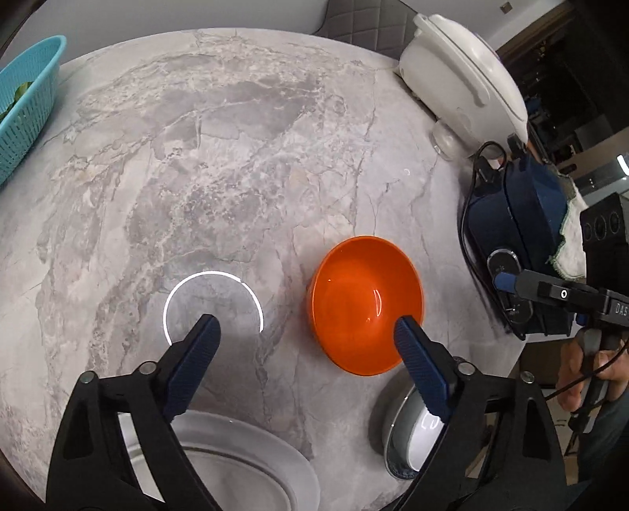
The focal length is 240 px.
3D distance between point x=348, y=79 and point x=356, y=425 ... 19.0 inches
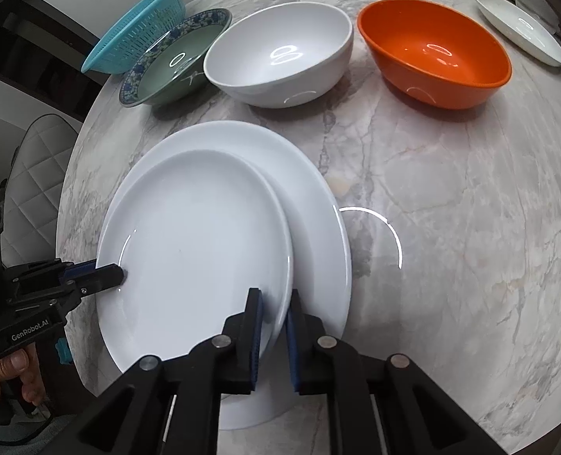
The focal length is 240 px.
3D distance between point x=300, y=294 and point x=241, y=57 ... 7.3 inches
